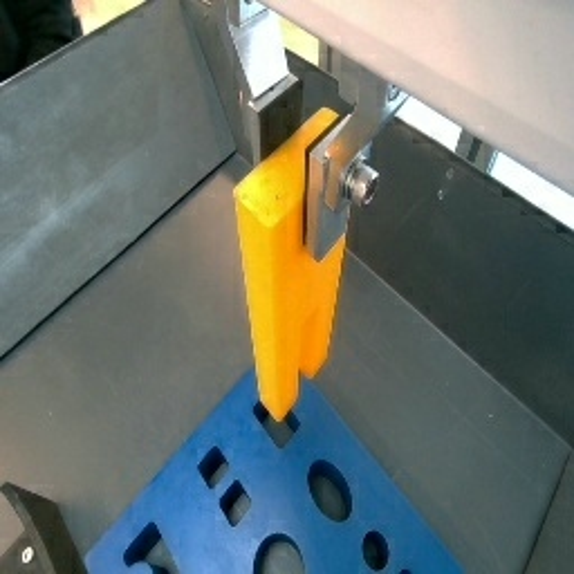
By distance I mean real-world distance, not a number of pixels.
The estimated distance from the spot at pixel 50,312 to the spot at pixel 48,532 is 22 cm.
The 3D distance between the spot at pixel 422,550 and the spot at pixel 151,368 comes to 32 cm.
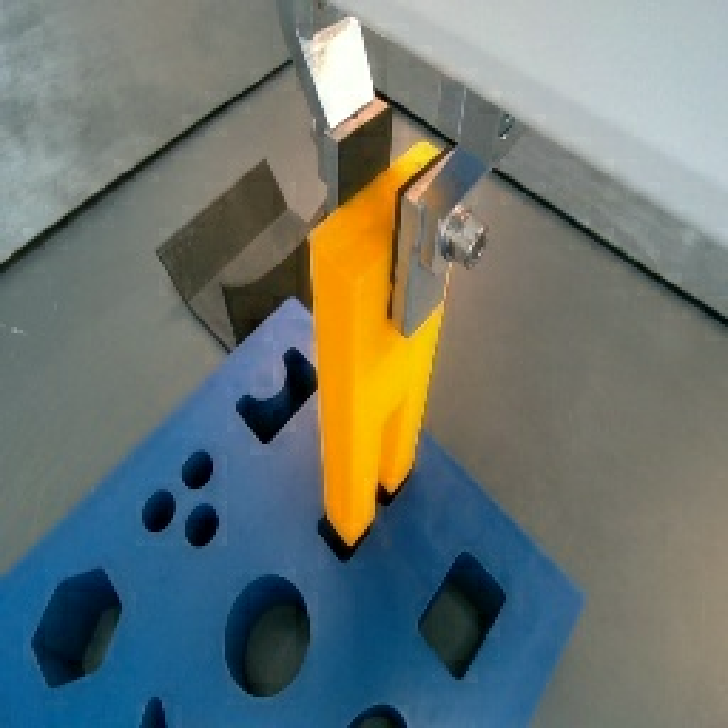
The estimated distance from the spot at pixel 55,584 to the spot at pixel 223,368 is 13 cm.
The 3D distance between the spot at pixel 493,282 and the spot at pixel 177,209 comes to 30 cm.
